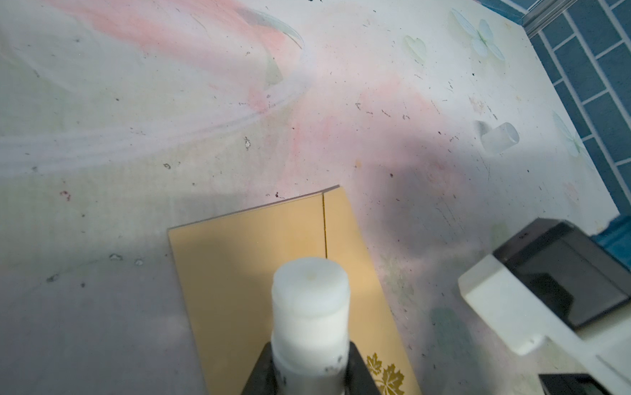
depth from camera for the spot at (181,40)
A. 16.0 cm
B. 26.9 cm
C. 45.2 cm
A
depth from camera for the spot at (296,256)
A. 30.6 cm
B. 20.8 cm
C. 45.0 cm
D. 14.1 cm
D
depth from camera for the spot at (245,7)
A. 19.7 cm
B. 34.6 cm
A
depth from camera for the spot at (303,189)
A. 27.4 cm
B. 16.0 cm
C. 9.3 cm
B
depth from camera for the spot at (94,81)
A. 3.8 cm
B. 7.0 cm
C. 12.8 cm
C
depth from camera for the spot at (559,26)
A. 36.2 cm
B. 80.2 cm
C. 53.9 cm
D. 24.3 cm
C
